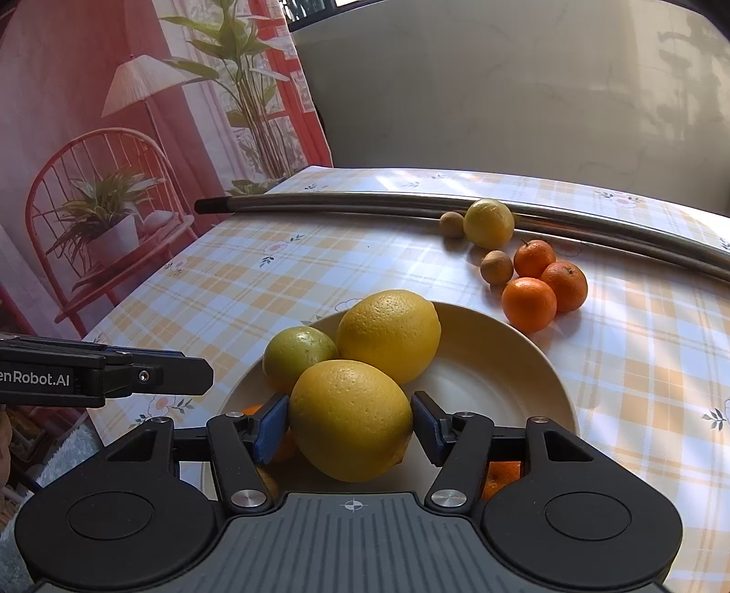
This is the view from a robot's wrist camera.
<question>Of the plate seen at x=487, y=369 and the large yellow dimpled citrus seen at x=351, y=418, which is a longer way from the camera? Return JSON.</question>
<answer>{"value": "plate"}</answer>
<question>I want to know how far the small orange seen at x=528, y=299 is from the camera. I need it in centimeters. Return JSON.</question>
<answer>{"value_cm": 20.1}</answer>
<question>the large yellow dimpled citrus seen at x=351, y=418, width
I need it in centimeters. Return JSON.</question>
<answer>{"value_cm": 4.9}</answer>
